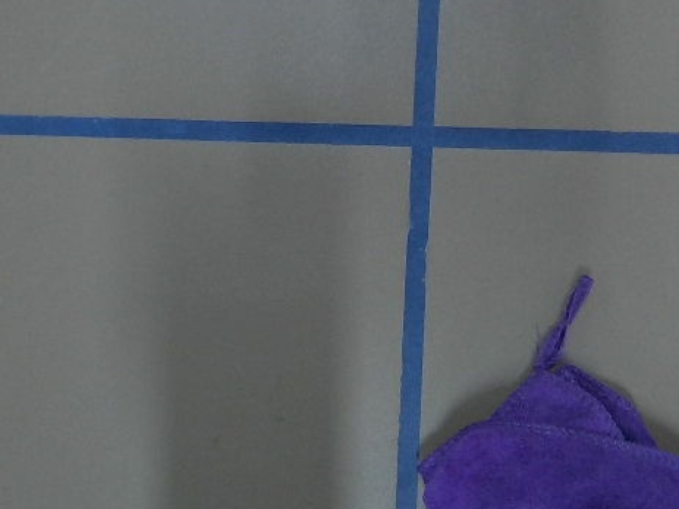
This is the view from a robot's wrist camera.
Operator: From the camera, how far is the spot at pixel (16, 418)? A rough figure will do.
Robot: I'd estimate 34 cm.
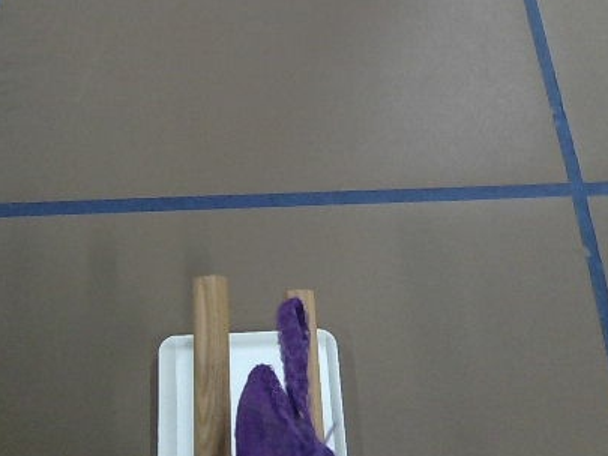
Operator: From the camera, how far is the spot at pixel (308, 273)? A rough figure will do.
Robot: I'd estimate 45 cm.
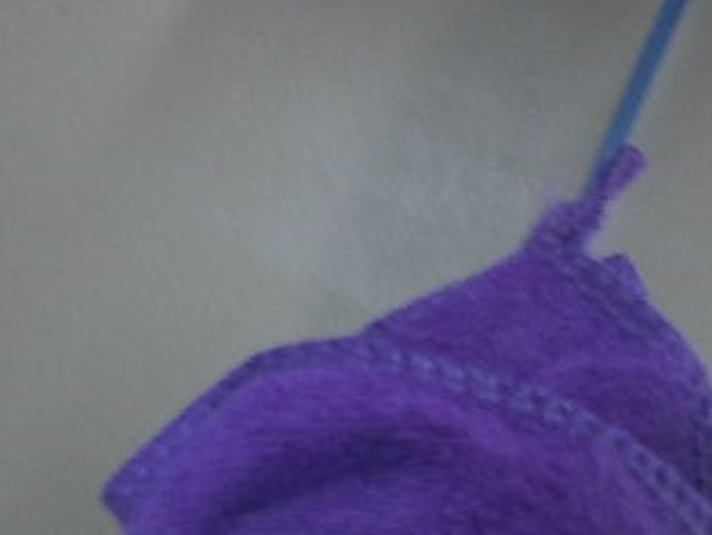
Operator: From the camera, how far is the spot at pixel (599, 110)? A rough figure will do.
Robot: I'd estimate 45 cm.
